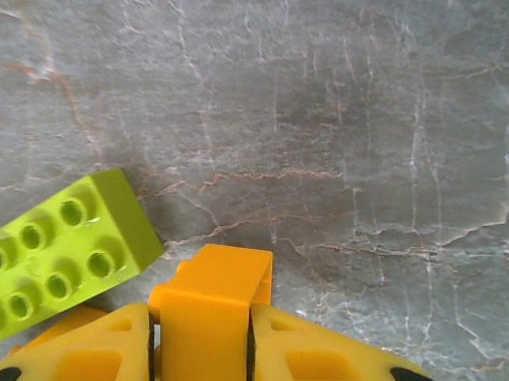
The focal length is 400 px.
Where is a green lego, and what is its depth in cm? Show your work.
Location: (86, 240)
Edges: (27, 212), (76, 303)
Apparent size = sqrt((76 - 27)^2 + (303 - 212)^2) = 103 px
Actual size: about 3.1 cm
Distance = focal length * actual size / apparent size = 400 * 3.1 / 103 = 12.0 cm
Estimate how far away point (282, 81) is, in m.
0.11
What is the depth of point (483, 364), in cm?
10.6
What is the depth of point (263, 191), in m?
0.12
